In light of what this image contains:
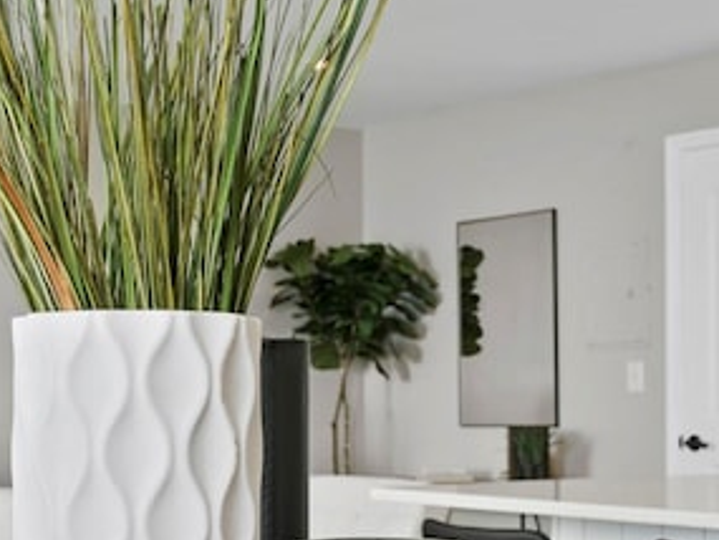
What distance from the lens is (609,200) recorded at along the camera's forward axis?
7.09m

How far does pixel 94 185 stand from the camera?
109cm

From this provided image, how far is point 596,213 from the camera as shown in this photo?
7133mm

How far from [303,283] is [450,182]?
0.82m

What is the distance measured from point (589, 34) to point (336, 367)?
2220 mm

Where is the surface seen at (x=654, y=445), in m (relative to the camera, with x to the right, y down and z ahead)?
(1.18, 0.71, 6.85)

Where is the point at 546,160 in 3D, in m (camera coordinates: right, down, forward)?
(0.80, -0.47, 7.36)

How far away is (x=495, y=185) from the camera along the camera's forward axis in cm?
758

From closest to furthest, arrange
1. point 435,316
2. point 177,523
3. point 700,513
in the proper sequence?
point 177,523 → point 700,513 → point 435,316

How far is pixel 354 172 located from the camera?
27.2 feet

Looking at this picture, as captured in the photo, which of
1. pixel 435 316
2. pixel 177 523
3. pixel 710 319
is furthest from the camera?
pixel 435 316

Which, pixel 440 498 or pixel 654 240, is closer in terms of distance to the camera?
pixel 440 498

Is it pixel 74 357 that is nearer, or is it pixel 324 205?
pixel 74 357

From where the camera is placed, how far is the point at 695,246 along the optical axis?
675cm

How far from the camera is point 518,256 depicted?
7437 mm

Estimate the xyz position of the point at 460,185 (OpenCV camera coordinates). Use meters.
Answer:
(0.46, -0.38, 7.77)

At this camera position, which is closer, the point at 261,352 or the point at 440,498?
the point at 261,352

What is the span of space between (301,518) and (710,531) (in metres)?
2.28

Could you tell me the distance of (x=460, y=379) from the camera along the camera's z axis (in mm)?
7719

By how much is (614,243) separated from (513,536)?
397 centimetres

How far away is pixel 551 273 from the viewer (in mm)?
7304

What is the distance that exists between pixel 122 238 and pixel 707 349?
5.83 metres

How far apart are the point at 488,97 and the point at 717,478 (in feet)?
11.9
